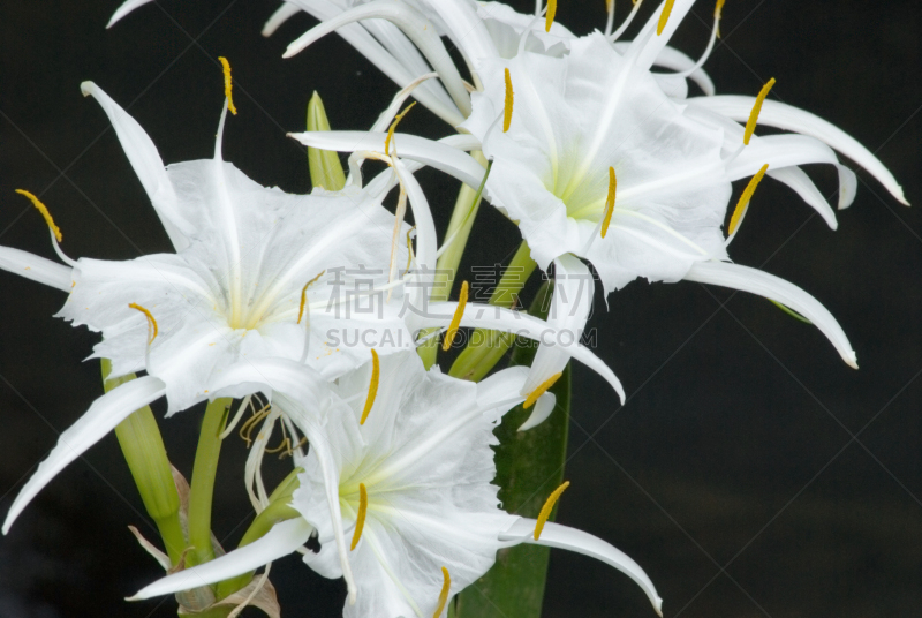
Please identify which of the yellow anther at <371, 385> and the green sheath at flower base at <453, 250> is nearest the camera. the yellow anther
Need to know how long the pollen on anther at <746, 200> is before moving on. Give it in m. 0.020 m
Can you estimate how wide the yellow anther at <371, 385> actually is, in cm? 0.2 cm
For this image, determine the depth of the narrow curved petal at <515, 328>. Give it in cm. 33.8 cm
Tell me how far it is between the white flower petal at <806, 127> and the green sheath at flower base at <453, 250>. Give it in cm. 10.7 cm
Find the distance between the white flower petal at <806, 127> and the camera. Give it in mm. 389 mm
